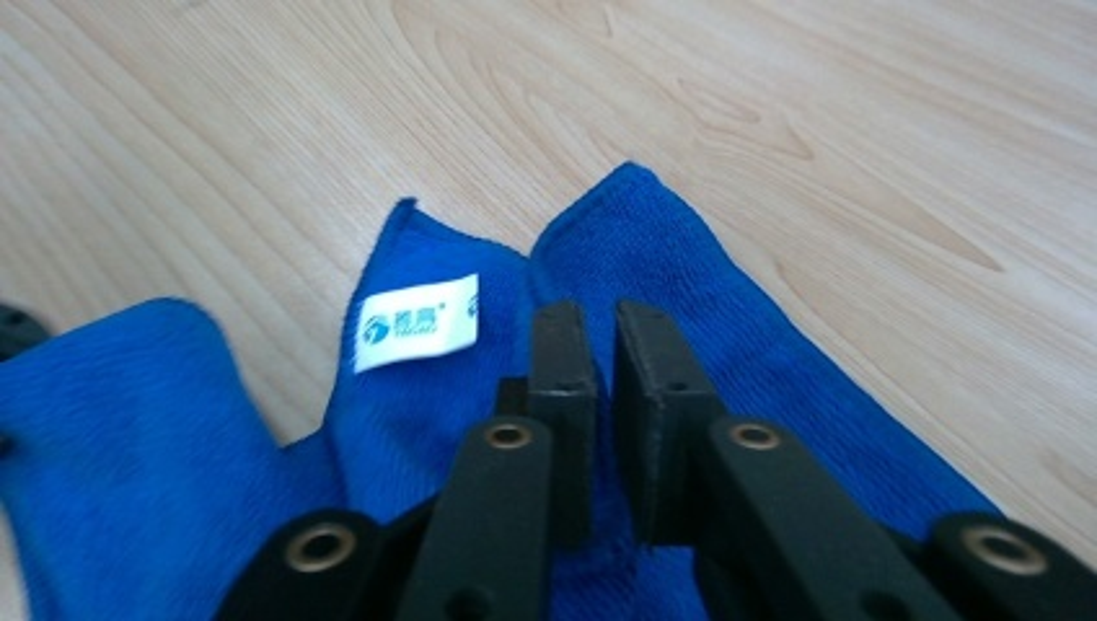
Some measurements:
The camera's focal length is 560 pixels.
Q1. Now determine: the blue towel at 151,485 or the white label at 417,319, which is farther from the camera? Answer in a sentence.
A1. Comparing how far the blue towel at 151,485 and the white label at 417,319 are from the camera, the farther is the white label.

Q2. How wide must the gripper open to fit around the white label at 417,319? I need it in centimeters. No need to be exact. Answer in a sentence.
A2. The real-world width of the white label at 417,319 is close to 3 cm.

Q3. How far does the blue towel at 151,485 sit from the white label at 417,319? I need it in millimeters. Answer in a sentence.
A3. Measured in 3D, the distance from the white label at 417,319 to the blue towel at 151,485 is 65 mm.

